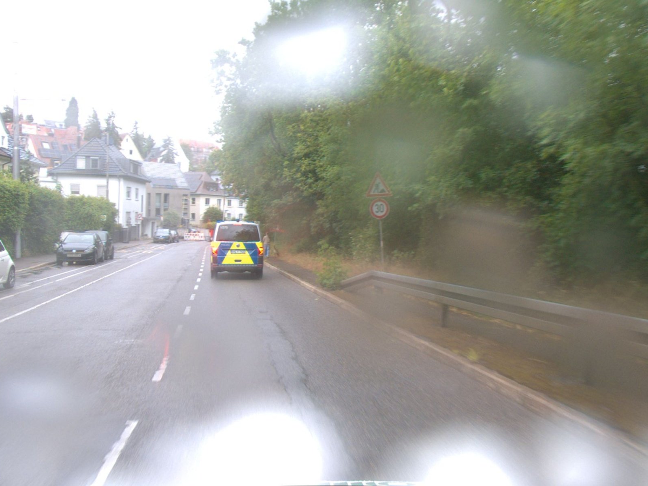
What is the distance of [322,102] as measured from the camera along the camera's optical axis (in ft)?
91.0

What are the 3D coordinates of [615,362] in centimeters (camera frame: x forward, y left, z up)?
(739, -331, -129)

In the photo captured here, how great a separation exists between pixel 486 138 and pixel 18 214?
2309cm

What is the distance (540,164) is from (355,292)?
5.44 m

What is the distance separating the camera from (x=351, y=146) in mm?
27479

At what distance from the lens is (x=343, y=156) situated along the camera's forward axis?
25679mm

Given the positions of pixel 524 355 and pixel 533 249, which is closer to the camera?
pixel 524 355

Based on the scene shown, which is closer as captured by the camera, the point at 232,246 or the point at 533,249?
the point at 533,249

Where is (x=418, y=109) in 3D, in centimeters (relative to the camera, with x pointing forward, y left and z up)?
(1469, -213, 286)

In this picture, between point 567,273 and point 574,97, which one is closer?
point 574,97

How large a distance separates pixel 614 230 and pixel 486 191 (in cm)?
489

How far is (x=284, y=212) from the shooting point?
3504 centimetres

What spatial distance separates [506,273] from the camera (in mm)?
15285

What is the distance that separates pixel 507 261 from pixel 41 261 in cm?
2403

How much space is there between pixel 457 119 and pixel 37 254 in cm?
2821

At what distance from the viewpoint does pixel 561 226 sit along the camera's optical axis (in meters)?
11.9

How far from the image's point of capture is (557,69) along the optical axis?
9871mm

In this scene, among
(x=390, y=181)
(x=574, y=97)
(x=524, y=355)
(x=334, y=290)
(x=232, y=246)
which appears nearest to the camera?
(x=524, y=355)

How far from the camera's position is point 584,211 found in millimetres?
11971

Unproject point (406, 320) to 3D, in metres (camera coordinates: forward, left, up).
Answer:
(10.90, -1.38, -1.23)

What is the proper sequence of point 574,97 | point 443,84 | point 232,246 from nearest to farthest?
point 574,97 < point 443,84 < point 232,246

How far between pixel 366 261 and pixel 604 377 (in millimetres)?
17377

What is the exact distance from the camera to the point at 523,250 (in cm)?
1558
